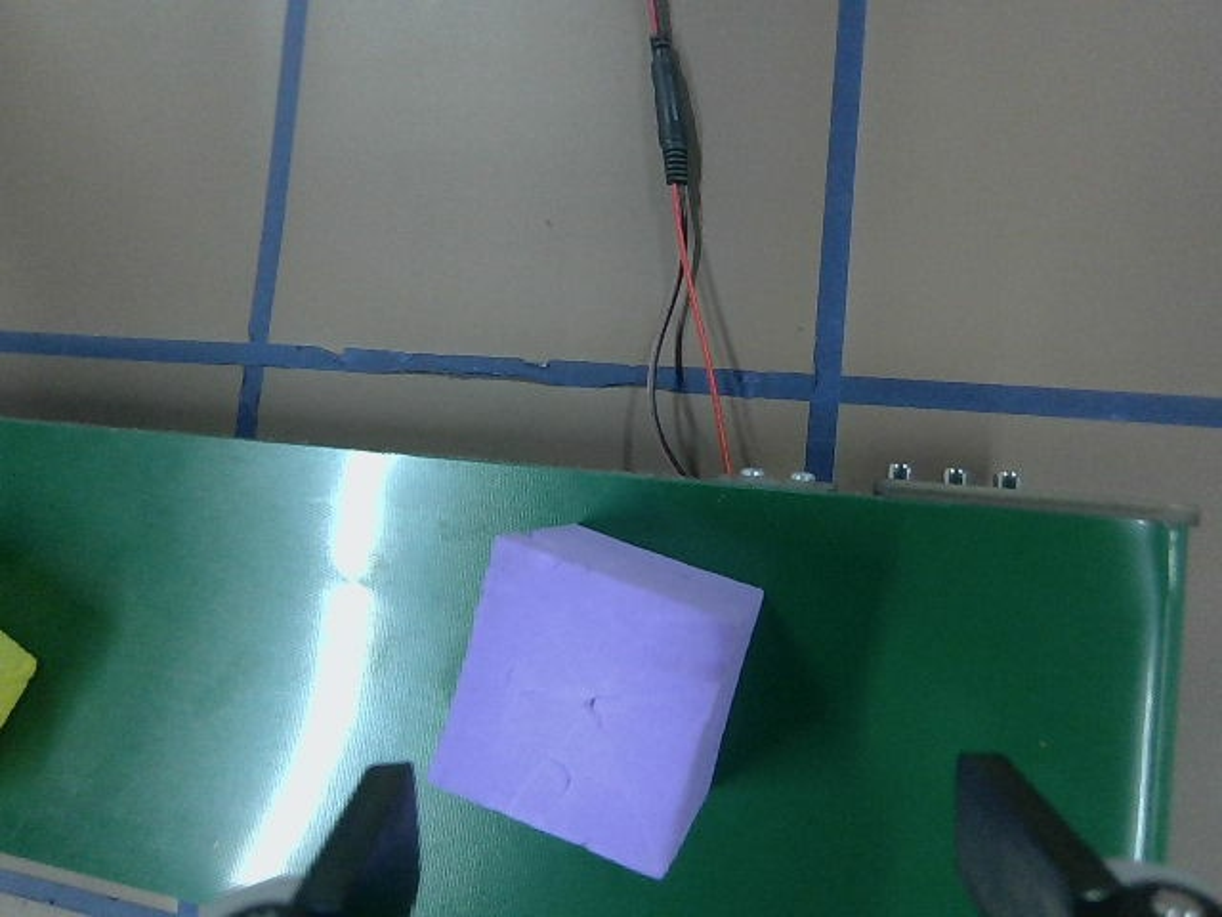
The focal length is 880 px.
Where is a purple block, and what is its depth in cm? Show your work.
Position in the image: (596, 719)
Edge pixels: (464, 659), (725, 733)
Span in pixels = √((725 − 464)² + (733 − 659)²) = 271 px
Actual span ≈ 6.3 cm
Distance = focal length × actual span ÷ span in pixels = 880 × 6.3 ÷ 271 = 20.5 cm
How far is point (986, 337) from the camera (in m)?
0.308
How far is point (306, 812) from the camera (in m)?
0.277
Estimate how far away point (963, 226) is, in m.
0.313
